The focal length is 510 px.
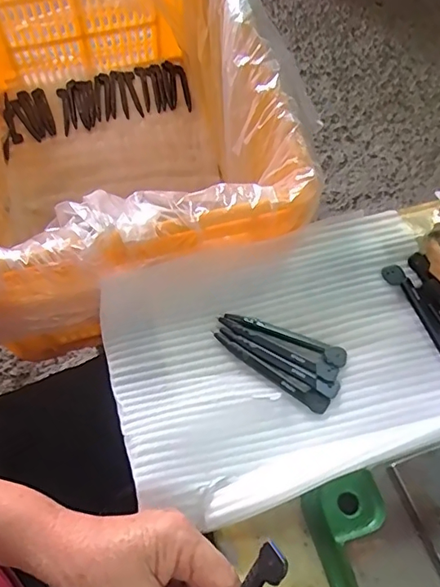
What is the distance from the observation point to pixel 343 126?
1.200 meters

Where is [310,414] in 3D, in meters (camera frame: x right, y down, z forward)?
(0.066, 0.089, 0.386)

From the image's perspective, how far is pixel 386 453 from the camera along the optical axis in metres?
0.353

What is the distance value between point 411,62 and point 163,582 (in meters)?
1.331

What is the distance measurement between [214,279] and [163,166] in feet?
1.101

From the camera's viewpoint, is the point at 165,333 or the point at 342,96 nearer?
the point at 165,333

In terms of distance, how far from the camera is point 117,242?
401mm

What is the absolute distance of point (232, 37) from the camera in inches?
19.91

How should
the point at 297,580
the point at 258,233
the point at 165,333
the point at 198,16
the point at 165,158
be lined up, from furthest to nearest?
the point at 165,158, the point at 198,16, the point at 258,233, the point at 165,333, the point at 297,580

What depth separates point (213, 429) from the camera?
36.3 centimetres

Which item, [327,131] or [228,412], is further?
[327,131]

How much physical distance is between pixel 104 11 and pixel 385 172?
2.316ft

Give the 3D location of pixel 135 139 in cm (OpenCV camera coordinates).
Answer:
(-12.7, -23.2, 74.2)

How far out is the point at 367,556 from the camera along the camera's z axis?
320 mm

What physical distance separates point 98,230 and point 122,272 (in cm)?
4.0

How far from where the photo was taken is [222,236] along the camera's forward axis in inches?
17.76

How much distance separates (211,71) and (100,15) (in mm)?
218

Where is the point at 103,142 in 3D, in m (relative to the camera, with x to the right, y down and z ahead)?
(-0.176, -0.227, 0.737)

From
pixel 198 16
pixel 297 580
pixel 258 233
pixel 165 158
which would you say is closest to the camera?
pixel 297 580

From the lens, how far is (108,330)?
15.58 inches

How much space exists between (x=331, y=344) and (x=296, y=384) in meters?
0.049

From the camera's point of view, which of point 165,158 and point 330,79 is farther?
point 330,79

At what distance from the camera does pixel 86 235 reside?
1.291ft
